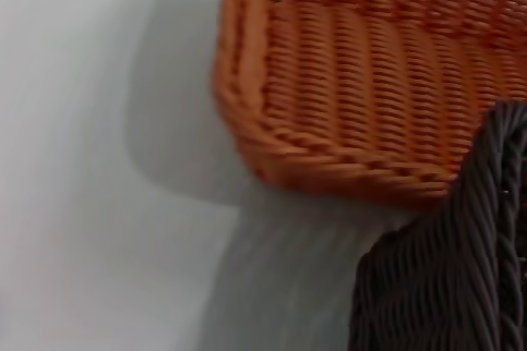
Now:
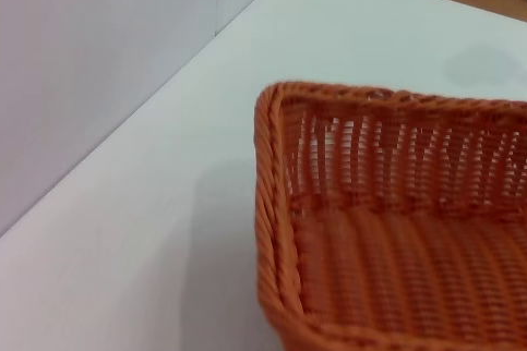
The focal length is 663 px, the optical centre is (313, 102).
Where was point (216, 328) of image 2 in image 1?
[195, 5]
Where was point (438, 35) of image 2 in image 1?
out of view
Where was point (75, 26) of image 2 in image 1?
out of view
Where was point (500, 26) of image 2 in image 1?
out of view
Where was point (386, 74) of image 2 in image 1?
out of view
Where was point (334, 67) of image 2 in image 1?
out of view
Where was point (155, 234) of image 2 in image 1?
out of view
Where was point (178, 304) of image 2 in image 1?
out of view
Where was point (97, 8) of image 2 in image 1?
out of view
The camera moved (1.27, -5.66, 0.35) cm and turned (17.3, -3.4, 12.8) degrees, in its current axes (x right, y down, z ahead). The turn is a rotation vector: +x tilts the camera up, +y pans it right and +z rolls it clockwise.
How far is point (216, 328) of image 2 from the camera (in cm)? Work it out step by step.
Match in image 1: (195, 5)
Lens distortion: small
With the camera's turn undone = (195, 5) rotated by (-17.3, 3.4, -12.8) degrees = (238, 229)
Parallax in y = 229 − 328 = -99 px
Pixels from centre = 229 − 102 = 127 px
Depth = (focal length × move down − pixels from centre × move ahead) / parallax = (663 × (-5.66) − 127 × 0.35) / (-99) = (-3752.58 − 44.45) / (-99) = -3797.03 / (-99) = 38.4 cm
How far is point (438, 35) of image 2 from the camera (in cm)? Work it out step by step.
Match in image 1: out of view, so can't triangulate
Depth by eye ≈ 69.7 cm
